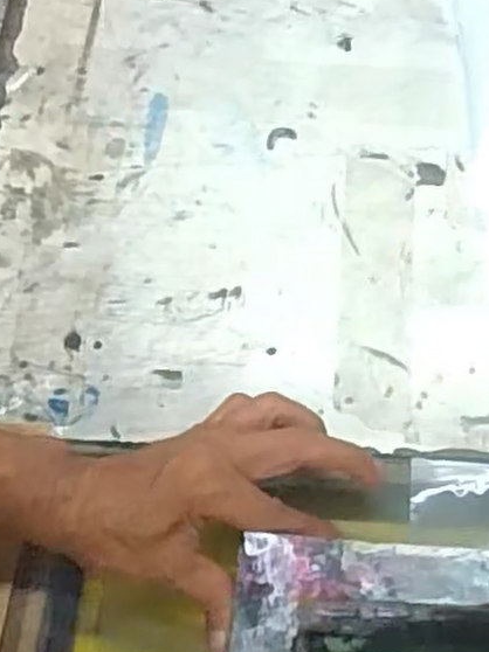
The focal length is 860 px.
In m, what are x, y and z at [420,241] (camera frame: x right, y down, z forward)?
(0.112, -0.054, 0.534)

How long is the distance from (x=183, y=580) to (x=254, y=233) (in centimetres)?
21.8

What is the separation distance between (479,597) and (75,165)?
0.364 m

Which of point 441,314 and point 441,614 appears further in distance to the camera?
point 441,314

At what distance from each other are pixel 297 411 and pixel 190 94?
249mm

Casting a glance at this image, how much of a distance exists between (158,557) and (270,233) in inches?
8.41

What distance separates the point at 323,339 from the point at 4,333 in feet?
0.623

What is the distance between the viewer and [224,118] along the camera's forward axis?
1.890 ft

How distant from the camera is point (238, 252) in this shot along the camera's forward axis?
0.542m

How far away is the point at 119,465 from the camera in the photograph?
1.478ft

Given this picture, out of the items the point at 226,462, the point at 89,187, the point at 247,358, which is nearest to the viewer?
the point at 226,462

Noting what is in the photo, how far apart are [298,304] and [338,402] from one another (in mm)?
66

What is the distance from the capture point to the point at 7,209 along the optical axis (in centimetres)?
56.1

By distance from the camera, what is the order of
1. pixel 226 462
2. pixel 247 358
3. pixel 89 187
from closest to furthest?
pixel 226 462 → pixel 247 358 → pixel 89 187

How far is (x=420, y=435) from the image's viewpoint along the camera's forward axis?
48.8 centimetres

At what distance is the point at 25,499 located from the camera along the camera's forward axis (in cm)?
43.1

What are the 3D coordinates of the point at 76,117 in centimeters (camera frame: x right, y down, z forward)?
(-11.0, -14.0, 58.8)

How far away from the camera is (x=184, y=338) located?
52.2 cm

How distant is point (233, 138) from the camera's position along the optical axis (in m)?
0.571

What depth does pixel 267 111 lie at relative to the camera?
1.883 feet

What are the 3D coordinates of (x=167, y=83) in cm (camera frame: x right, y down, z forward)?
(-5.1, -16.6, 59.2)

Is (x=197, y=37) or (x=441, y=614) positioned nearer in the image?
(x=441, y=614)

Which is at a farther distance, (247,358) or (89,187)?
(89,187)
